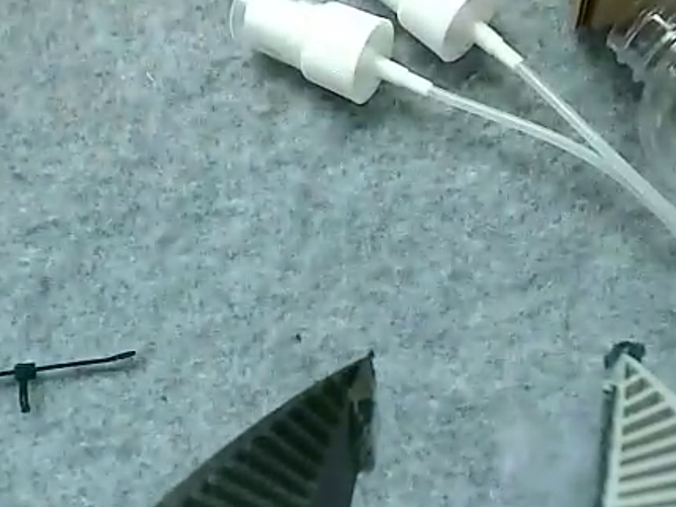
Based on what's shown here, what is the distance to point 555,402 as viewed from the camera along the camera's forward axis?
0.590 ft

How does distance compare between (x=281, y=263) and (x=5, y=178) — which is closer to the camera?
(x=281, y=263)

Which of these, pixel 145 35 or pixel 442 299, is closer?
pixel 442 299

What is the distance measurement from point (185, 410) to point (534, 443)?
3.82 inches

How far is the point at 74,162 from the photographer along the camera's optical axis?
0.22m

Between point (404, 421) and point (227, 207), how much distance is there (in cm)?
7.9

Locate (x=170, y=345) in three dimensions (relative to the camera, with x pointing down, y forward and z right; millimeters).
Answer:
(26, 207, -47)

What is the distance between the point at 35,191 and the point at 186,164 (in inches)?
1.92

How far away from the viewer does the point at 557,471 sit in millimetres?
178

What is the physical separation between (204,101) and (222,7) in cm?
2.9

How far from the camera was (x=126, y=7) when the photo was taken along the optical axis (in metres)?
0.22

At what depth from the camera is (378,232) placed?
196 mm

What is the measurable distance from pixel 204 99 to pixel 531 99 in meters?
0.09

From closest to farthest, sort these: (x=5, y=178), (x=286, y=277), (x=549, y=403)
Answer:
1. (x=549, y=403)
2. (x=286, y=277)
3. (x=5, y=178)

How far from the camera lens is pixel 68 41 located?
0.23 meters

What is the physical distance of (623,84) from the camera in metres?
0.18

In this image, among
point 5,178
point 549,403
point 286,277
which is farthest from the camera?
point 5,178

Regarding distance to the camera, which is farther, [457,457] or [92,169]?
[92,169]

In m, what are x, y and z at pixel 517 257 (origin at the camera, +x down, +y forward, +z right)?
(0.001, 0.186, 0.048)

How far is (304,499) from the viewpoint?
0.10 m

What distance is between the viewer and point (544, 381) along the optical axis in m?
0.18

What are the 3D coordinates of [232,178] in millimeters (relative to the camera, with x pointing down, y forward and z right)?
(-21, 208, -30)

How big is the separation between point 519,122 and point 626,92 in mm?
29
